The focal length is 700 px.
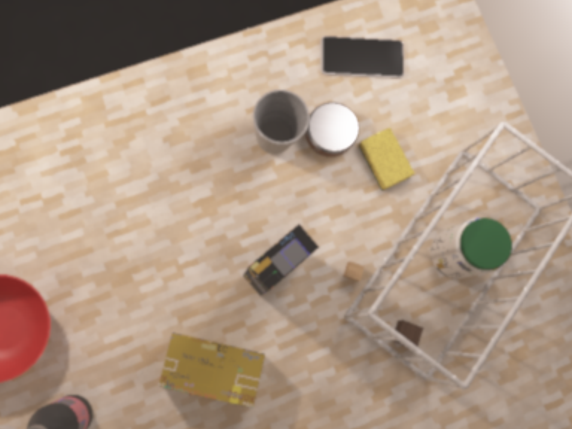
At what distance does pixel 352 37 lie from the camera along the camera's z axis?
3.825ft

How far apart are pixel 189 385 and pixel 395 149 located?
48.2cm

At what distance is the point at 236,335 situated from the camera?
107.8 centimetres

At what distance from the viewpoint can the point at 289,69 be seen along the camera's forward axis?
1154mm

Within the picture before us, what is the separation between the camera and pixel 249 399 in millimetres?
1004

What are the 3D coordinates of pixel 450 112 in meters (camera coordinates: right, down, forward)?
(0.279, -0.173, 1.172)

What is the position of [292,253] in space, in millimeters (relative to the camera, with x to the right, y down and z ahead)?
(10, 51, 927)

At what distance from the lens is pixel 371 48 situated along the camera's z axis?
3.827ft

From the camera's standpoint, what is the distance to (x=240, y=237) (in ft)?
3.616

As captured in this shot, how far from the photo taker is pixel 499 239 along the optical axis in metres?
0.998

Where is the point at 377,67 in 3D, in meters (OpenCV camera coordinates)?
(0.155, -0.246, 1.162)

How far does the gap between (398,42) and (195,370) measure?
2.055 ft

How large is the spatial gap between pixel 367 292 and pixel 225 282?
219 mm

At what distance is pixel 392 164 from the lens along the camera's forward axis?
112.1 centimetres

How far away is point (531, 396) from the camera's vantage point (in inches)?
43.74
